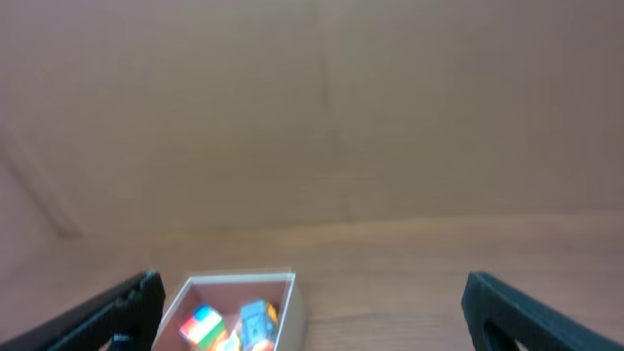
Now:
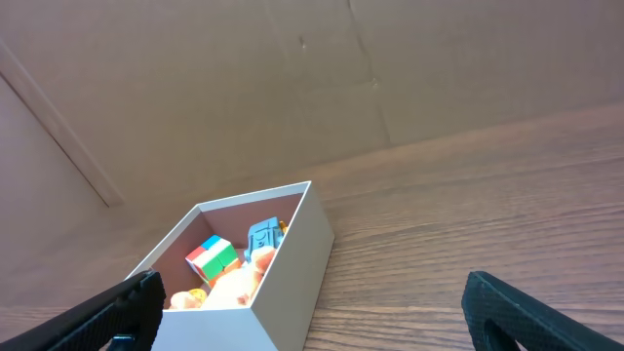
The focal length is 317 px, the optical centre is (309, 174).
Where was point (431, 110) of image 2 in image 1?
[387, 200]
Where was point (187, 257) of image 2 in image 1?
[182, 329]
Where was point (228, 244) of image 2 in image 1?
[219, 319]
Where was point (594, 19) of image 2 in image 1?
[504, 159]
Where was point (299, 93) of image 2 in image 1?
[280, 170]
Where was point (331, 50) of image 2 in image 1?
[312, 143]
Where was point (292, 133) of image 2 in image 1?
[269, 200]
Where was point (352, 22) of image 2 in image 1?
[332, 127]
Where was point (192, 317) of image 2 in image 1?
out of view
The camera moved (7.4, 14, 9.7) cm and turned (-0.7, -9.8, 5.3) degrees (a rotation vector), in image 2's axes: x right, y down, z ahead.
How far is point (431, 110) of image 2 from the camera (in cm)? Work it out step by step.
In image 1: (387, 200)
Lens distortion: small
With the camera's turn undone = (387, 200) rotated by (0.7, 9.8, -5.3) degrees = (450, 187)
Disparity in y = 187 − 110 = 77 px
Pixels from centre = 187 − 174 = 13 px
Depth = (focal length × move down − pixels from centre × move ahead) ÷ disparity = (317 × 14 − 13 × 9.7) ÷ 77 = (4438 − 126.1) ÷ 77 = 4311.9 ÷ 77 = 56.0 cm
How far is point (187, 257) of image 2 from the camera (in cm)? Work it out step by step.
In image 1: (182, 329)
Lens distortion: small
With the camera's turn undone = (182, 329) rotated by (0.7, 9.8, -5.3) degrees = (255, 325)
Disparity in x = 255 − 187 = 68 px
Pixels from centre = 255 − 309 = -54 px
Depth = (focal length × move right − pixels from centre × move ahead) ÷ disparity = (317 × 7.4 − (-54) × 9.7) ÷ 68 = (2345.8 − (-523.8)) ÷ 68 = 2869.6 ÷ 68 = 42.2 cm
